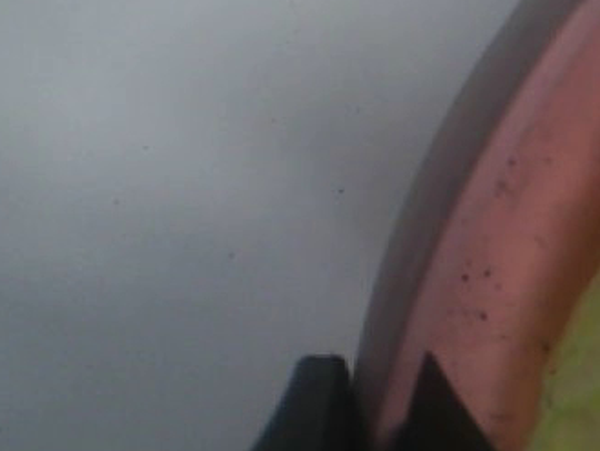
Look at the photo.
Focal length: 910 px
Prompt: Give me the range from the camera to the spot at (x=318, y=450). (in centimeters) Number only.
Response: 9.2

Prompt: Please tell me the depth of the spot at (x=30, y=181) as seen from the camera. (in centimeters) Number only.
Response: 21.7

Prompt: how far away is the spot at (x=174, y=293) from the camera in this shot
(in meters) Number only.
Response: 0.240

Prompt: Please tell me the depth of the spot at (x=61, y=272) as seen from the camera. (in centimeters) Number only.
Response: 22.7

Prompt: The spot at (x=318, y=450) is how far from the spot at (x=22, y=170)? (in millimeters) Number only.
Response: 145

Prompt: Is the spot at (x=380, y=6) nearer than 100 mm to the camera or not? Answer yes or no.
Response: no

